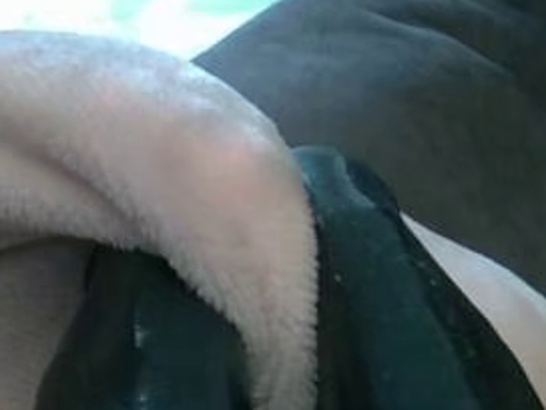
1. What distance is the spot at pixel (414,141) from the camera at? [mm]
441 millimeters.
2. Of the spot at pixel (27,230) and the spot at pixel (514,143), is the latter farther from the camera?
Yes.
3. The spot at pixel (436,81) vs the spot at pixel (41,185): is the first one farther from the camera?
Yes.
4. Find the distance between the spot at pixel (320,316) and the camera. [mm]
63 millimeters.
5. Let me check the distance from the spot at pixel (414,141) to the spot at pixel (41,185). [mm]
383 millimeters.
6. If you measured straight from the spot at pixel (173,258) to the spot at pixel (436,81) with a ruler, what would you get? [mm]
443 millimeters.
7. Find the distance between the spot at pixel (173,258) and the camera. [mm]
63 millimeters.
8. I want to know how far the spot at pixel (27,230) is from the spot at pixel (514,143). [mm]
436 millimeters.
